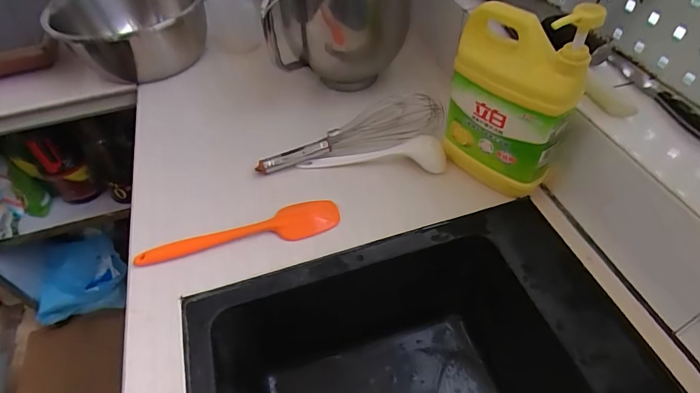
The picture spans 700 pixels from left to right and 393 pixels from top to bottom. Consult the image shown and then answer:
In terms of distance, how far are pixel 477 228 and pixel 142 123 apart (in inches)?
27.80

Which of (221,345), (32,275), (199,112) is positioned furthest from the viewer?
(32,275)

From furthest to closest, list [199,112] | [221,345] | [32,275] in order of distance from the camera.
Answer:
[32,275]
[199,112]
[221,345]

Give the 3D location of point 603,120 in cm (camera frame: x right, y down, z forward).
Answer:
(35.4, -10.6, 57.6)

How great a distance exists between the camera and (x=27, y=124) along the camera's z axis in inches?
37.22

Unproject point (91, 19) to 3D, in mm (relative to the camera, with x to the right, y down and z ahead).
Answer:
(-556, -381, 888)

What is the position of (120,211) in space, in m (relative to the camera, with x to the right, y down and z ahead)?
(-0.651, 0.041, 1.170)

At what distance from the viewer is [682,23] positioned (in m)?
0.487

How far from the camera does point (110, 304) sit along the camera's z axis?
1387 millimetres

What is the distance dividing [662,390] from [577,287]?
11.9cm

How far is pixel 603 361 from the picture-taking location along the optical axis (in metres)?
0.427

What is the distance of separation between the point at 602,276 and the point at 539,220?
0.319ft

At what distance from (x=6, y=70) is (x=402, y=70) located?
2.900 ft

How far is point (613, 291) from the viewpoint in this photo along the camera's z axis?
495 mm

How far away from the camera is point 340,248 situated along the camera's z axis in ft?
1.769

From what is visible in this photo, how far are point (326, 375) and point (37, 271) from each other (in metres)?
1.272

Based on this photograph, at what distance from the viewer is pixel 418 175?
62.2cm

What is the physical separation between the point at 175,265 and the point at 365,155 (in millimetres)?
308

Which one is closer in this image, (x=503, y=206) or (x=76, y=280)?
(x=503, y=206)

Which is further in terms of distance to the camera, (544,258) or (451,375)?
(451,375)

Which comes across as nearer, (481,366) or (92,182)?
(481,366)

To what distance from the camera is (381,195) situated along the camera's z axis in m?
0.627

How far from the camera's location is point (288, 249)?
53.8 centimetres
